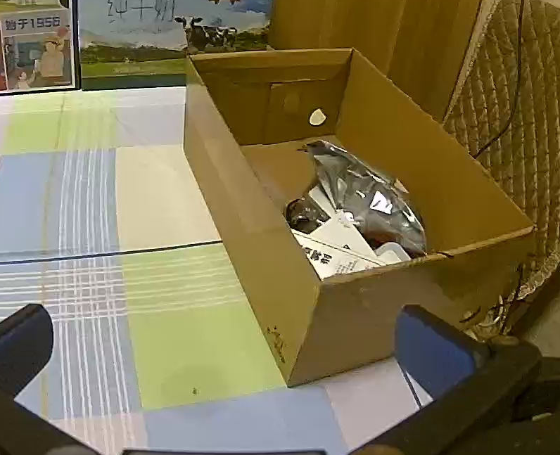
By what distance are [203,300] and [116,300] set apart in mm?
79

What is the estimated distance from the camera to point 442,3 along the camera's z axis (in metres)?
0.965

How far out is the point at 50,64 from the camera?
0.655 metres

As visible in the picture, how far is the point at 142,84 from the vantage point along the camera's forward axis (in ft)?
2.369

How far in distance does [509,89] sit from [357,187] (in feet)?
1.836

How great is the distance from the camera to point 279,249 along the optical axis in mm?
380

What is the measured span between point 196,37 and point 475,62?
57.6 centimetres

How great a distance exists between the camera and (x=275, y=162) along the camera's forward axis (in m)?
0.642

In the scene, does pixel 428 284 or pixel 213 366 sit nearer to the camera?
pixel 428 284

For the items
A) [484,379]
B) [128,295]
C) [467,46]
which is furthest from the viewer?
[467,46]

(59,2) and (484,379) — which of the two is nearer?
(484,379)

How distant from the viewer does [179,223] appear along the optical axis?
542 mm

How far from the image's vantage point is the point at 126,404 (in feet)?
1.249

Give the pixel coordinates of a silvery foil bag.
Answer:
[363,195]

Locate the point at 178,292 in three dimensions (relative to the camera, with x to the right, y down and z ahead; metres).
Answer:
(-0.092, 0.061, 0.475)

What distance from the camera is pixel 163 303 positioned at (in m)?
0.463

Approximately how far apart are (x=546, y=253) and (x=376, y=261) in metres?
0.538

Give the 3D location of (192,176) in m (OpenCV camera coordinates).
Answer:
(-0.101, -0.058, 0.601)
